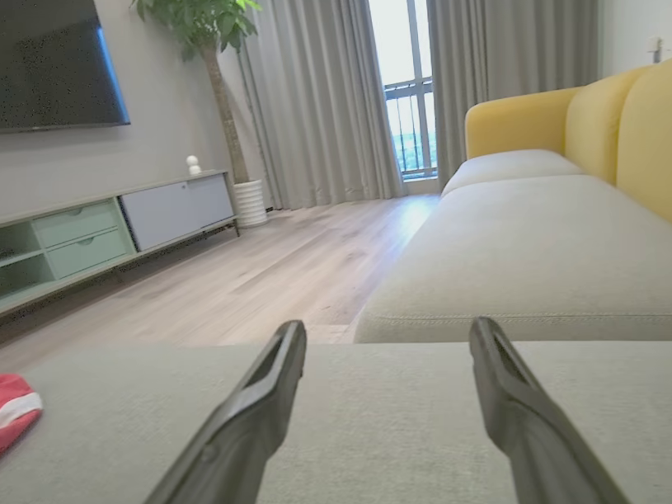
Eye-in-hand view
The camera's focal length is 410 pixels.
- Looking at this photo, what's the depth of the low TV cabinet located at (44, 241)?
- around 195.9 centimeters
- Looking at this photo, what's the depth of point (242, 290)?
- around 193.0 centimeters
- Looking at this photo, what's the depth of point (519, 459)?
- around 6.8 centimeters
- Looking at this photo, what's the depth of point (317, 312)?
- around 150.7 centimeters
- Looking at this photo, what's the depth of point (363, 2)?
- around 343.5 centimeters
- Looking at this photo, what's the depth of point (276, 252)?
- around 251.8 centimeters
